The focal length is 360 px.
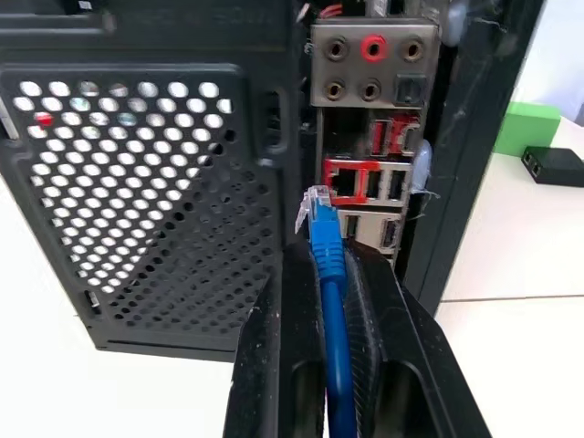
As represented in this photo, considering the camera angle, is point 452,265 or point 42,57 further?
point 452,265

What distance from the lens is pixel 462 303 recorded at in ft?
0.808

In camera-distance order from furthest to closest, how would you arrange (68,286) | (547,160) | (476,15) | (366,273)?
(547,160) > (68,286) > (476,15) > (366,273)

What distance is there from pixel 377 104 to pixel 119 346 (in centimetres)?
19.6

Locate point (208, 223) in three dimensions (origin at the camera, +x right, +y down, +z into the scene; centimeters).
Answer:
(-3.4, 0.2, 15.3)

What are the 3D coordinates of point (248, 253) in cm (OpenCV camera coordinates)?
(-1.7, 1.5, 16.1)

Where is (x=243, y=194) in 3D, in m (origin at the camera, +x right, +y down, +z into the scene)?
(-0.018, -0.010, 0.143)

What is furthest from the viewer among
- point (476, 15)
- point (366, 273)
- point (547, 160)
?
point (547, 160)

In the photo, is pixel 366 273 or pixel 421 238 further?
pixel 421 238

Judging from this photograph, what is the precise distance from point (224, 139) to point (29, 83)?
6.9 cm

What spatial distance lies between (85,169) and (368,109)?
0.111 metres

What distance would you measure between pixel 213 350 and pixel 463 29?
0.627 ft

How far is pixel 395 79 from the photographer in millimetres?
116

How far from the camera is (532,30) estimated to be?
0.326 feet

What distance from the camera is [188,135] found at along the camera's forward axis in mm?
130

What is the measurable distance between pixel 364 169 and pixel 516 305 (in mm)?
187

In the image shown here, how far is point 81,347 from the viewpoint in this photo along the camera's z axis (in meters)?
0.220

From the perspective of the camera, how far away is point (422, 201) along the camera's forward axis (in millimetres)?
138

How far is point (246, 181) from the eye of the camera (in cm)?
13.9

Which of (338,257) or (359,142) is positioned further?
(359,142)

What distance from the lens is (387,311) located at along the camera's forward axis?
0.065 metres

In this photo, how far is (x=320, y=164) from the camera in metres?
0.137

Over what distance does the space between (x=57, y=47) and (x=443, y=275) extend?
16.9 cm
